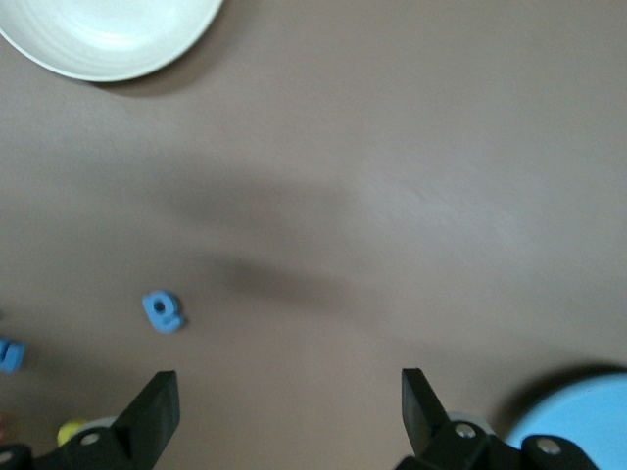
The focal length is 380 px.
Measured in 3D, the distance from the spot at pixel (557, 217) to the cream plate located at (109, 35) is 14.6 inches.
The depth at the cream plate located at (109, 35) is 11.2 inches.
The segment joining the spot at pixel (428, 35) and the spot at pixel (366, 138) has a length of 3.5 inches.
From where the picture was taken, the spot at pixel (557, 217) is about 11.5 inches away.
The spot at pixel (366, 138) is at a depth of 11.5 inches.
The real-world distance between the spot at pixel (34, 311) and the spot at pixel (319, 93) is approximately 11.8 inches.
